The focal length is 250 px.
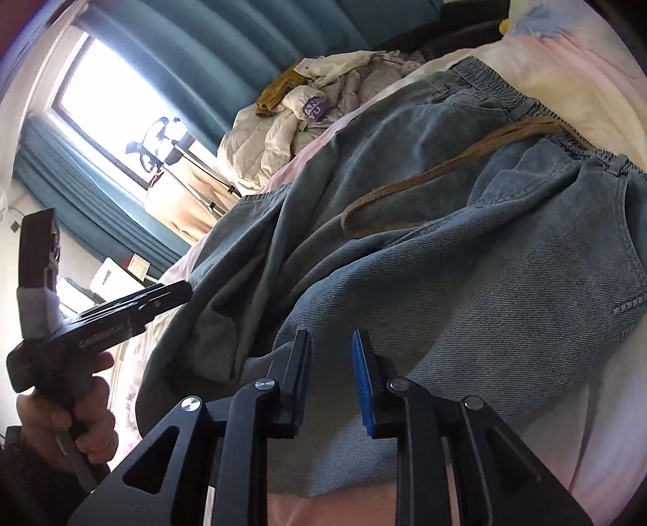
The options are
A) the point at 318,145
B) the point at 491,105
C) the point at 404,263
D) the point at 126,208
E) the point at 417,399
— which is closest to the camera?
the point at 417,399

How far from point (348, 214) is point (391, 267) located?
91mm

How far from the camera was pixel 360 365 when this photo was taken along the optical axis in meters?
0.092

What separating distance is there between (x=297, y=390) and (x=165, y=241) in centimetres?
177.3

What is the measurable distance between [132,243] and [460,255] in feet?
6.568

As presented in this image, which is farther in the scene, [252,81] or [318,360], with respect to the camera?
[252,81]

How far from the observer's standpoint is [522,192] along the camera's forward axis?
12.9cm

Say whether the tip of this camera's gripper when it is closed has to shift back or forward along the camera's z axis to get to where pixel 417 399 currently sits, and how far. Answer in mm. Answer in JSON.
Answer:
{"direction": "back", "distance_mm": 60}

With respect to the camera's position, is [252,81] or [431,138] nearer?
[431,138]

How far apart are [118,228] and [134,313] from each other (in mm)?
1850

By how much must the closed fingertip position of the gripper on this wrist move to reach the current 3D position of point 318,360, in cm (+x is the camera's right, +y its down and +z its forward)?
(-0.9, 2.3, 3.0)

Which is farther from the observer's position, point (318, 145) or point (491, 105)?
point (318, 145)

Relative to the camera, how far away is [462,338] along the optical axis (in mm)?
114

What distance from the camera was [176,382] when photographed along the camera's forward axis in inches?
7.37

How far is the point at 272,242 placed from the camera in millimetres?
264

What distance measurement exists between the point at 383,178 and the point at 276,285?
156 millimetres

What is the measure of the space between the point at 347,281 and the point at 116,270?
152.4 cm

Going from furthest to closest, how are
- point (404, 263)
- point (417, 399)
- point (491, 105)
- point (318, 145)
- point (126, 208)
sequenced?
point (126, 208), point (318, 145), point (491, 105), point (404, 263), point (417, 399)

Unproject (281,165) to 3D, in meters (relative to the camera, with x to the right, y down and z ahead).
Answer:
(-0.174, -0.393, 0.839)

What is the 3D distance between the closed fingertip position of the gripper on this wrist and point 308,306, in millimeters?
42

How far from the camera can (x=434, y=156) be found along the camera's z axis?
0.214 m

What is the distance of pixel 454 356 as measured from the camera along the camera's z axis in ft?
0.365

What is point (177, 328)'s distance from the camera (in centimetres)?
19.8

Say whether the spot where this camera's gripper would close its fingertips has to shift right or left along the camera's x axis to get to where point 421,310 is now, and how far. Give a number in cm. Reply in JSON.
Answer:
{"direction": "right", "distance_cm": 5.6}

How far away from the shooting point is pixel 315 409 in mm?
157

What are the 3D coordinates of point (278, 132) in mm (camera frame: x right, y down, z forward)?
(-188, -522, 811)

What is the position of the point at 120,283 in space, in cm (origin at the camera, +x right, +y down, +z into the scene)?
(-118.0, 6.0, 103.6)
